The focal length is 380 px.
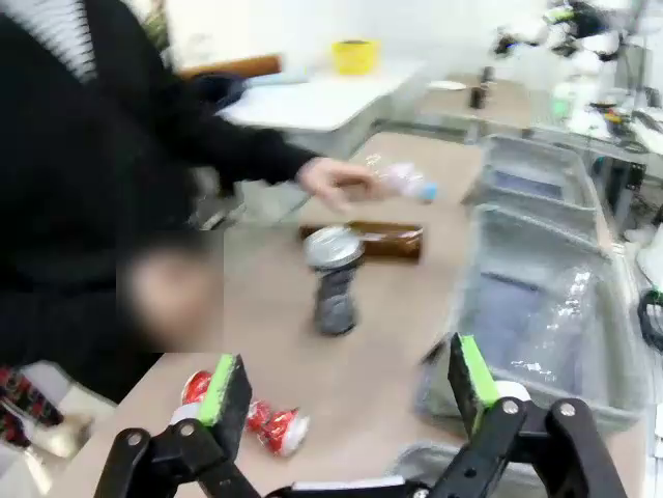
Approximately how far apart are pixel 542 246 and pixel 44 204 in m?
0.616

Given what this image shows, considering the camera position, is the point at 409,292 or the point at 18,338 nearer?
the point at 18,338

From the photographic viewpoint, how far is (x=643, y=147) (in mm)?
1275

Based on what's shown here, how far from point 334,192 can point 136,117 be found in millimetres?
287

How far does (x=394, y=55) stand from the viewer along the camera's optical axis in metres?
2.566

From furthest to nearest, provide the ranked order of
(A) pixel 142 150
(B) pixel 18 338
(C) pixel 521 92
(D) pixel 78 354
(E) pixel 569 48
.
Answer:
(C) pixel 521 92, (E) pixel 569 48, (A) pixel 142 150, (D) pixel 78 354, (B) pixel 18 338

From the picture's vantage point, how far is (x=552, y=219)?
54.6 centimetres

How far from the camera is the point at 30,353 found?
11.85 inches

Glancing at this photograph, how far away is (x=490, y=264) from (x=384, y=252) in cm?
15.8

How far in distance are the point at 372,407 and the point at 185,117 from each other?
1.561 ft

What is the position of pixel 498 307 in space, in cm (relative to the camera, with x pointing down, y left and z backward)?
(7.0, -22.2, -46.6)

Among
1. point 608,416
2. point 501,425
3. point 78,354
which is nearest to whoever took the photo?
point 501,425

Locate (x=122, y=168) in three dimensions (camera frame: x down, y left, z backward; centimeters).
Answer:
(-10.1, 24.6, -38.9)

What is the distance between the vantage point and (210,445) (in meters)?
0.091

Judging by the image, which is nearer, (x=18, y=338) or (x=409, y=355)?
(x=18, y=338)

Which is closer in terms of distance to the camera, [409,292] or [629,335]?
[629,335]

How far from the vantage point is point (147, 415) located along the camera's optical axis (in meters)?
0.368

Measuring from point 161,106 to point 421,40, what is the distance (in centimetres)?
253.9

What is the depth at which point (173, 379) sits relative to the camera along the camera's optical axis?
0.411 m

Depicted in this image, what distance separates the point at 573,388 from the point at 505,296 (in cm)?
16.6

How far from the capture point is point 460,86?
6.475ft

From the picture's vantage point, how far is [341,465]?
0.326 meters

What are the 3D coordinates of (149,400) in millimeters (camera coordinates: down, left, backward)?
(172, 215, -385)
